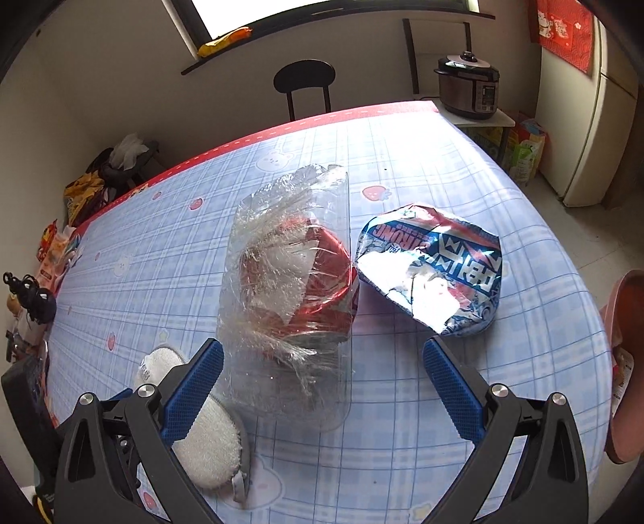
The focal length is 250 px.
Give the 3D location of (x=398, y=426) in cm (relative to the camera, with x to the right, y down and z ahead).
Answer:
(5.2, 10.7, 13.7)

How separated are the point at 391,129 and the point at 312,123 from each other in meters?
0.143

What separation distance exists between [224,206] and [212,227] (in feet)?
0.119

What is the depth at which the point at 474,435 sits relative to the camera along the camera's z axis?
0.182ft

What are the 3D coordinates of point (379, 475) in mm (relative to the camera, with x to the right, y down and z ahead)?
(40, 140, 121)

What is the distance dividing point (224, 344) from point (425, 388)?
5.61 inches

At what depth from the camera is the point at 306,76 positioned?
666mm

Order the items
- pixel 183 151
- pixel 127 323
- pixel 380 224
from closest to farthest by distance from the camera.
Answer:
pixel 380 224, pixel 127 323, pixel 183 151

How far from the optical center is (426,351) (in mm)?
106

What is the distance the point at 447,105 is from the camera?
30.98 inches

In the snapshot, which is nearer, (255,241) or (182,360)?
(255,241)

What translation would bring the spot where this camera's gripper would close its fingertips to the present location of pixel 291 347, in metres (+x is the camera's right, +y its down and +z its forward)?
(-0.017, 0.007, 0.002)

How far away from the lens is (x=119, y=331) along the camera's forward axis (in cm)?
25.9

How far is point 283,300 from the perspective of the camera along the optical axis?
14.4 centimetres

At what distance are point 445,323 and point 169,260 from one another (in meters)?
0.328

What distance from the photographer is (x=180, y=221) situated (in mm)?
336

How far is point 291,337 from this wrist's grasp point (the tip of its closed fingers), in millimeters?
18

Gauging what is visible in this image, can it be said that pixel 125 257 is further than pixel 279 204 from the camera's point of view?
Yes

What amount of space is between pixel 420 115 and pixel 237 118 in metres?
1.069

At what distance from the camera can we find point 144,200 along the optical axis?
44.8 centimetres

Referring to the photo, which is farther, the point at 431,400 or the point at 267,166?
the point at 267,166

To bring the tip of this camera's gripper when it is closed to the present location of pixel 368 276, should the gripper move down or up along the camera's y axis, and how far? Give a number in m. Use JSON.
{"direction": "up", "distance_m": 0.030}

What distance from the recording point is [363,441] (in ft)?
0.451

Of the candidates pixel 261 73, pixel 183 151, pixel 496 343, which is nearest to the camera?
pixel 496 343

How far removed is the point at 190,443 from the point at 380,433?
0.490 feet

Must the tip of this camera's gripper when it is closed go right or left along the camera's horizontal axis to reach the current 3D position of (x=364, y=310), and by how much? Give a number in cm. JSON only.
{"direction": "right", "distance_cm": 3.3}

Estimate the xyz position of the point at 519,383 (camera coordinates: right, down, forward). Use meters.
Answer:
(0.134, 0.078, 0.113)
